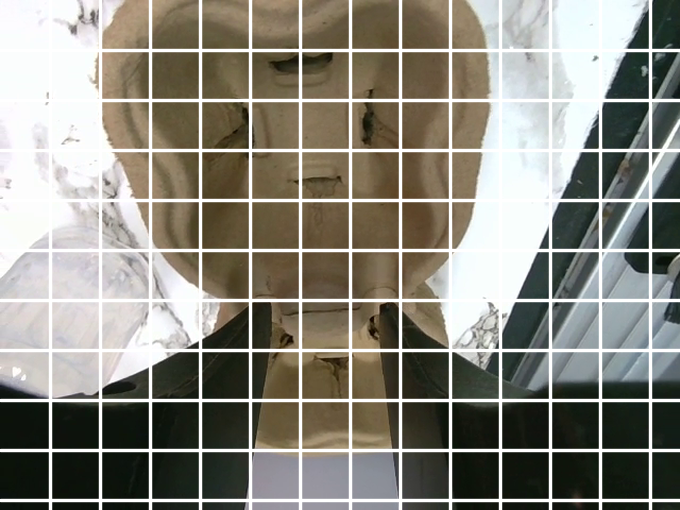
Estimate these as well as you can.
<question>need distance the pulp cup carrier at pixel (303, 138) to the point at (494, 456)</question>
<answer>approx. 13.3cm</answer>
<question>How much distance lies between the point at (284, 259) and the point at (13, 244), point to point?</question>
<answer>approx. 17.0cm</answer>
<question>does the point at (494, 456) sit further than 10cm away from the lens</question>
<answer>no</answer>
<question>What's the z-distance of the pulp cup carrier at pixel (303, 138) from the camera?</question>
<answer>approx. 15.7cm</answer>
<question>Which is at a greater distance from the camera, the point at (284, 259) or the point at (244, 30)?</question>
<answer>the point at (284, 259)</answer>
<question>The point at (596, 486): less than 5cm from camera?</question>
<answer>yes</answer>
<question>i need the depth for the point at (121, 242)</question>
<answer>approx. 22.2cm</answer>
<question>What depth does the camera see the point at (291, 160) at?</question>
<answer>approx. 16.2cm</answer>
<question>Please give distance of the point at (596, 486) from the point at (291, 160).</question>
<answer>approx. 14.8cm</answer>
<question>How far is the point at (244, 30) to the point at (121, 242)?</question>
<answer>approx. 15.9cm</answer>
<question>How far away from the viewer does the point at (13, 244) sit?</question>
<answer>approx. 22.2cm</answer>
